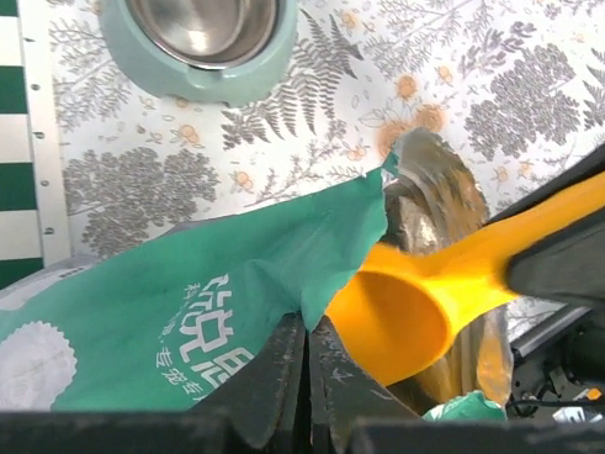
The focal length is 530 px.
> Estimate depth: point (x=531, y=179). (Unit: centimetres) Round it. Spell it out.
fifty-five centimetres
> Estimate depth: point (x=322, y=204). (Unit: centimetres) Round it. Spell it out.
seventeen centimetres
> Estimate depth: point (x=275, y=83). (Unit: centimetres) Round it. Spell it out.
forty-seven centimetres
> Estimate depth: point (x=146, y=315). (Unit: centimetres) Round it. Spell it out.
nineteen centimetres
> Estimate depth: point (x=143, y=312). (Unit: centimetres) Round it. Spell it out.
nineteen centimetres
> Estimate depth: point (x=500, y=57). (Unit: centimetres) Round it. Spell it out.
fifty-four centimetres
